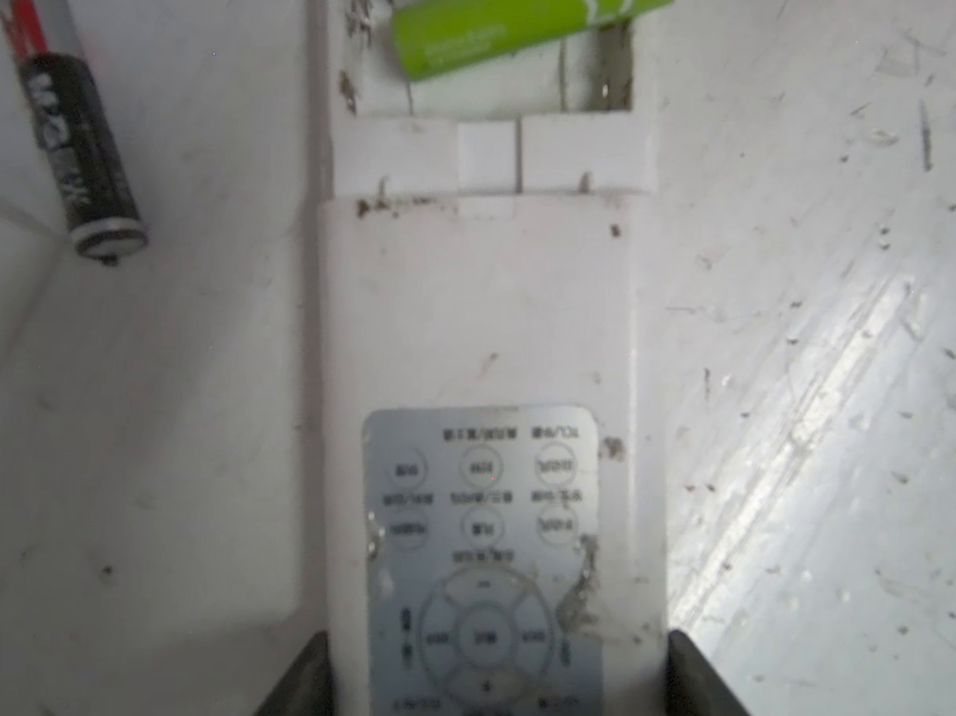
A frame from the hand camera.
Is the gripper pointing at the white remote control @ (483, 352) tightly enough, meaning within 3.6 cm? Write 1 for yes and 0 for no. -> 0
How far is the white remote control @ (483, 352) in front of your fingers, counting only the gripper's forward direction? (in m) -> 0.010
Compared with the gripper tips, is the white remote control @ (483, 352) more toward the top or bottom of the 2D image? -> top
